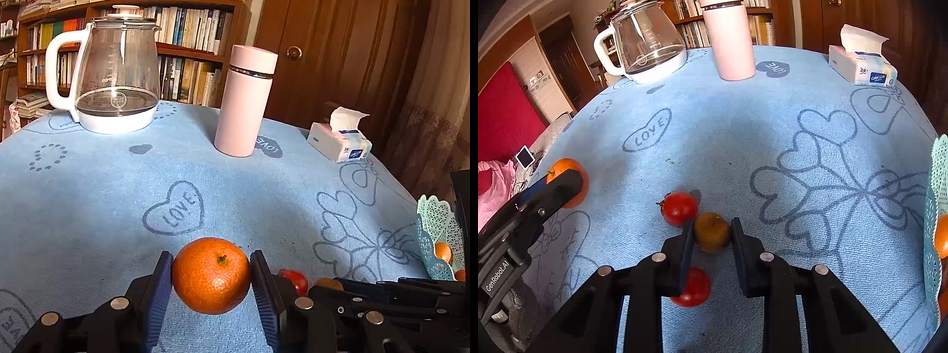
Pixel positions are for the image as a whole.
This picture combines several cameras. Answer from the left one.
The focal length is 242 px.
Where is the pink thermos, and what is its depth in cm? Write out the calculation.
Position in the image: (245, 100)
Endpoints: (223, 97), (266, 106)
Size in pixels = √((266 − 223)² + (106 − 97)²) = 44 px
True size ≈ 6.1 cm
Depth = focal length × true size ÷ size in pixels = 242 × 6.1 ÷ 44 = 33.5 cm
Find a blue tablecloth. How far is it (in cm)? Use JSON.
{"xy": [96, 211], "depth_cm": 21.3}
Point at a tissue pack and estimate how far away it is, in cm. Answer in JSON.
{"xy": [340, 141], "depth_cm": 40.0}
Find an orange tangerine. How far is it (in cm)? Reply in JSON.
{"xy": [211, 275], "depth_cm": 10.1}
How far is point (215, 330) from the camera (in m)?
0.150
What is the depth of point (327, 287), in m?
0.168
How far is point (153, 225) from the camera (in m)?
0.218
